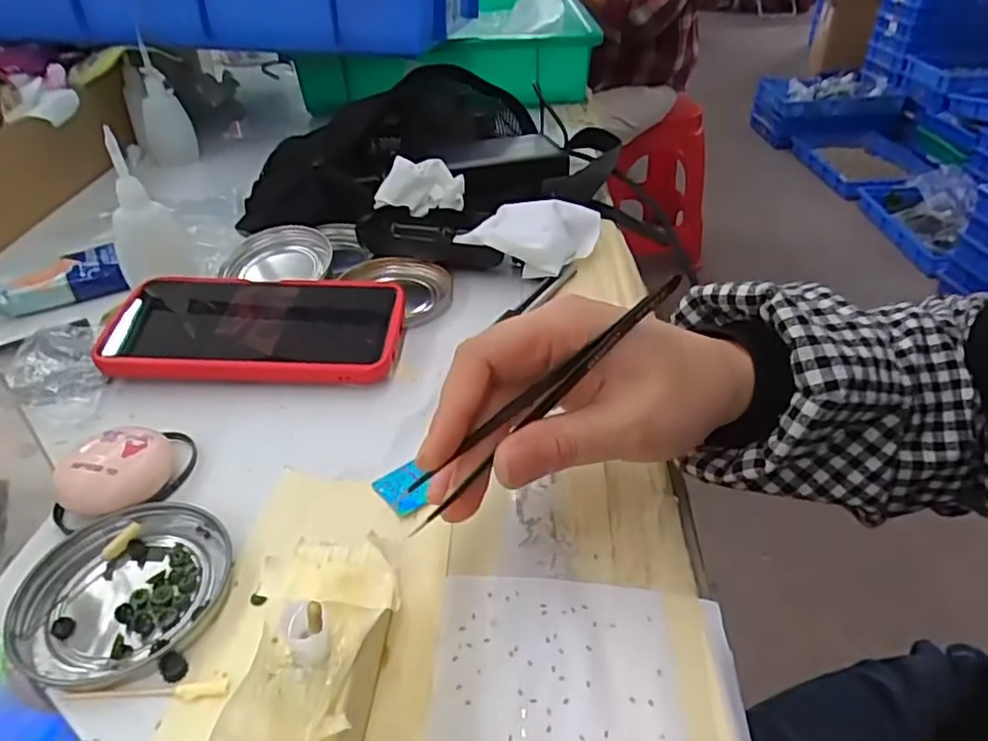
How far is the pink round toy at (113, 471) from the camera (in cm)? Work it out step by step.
Endpoints: (55, 488), (173, 450)
Physical size ≈ 5.7 cm
Size in pixels = √((173 - 55)² + (488 - 450)²) = 124 px
Focal length ≈ 640 px
Distance = focal length · physical size / size in pixels = 640 · 5.7 / 124 = 29.4 cm
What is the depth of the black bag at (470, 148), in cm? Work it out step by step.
Endpoints: (257, 175), (669, 242)
Physical size ≈ 35.1 cm
Size in pixels = √((669 - 257)² + (242 - 175)²) = 417 px
Distance = focal length · physical size / size in pixels = 640 · 35.1 / 417 = 53.9 cm
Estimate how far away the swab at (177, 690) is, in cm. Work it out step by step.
Endpoints: (64, 699), (229, 678)
Physical size ≈ 5.8 cm
Size in pixels = √((229 - 64)² + (699 - 678)²) = 166 px
Distance = focal length · physical size / size in pixels = 640 · 5.8 / 166 = 22.4 cm
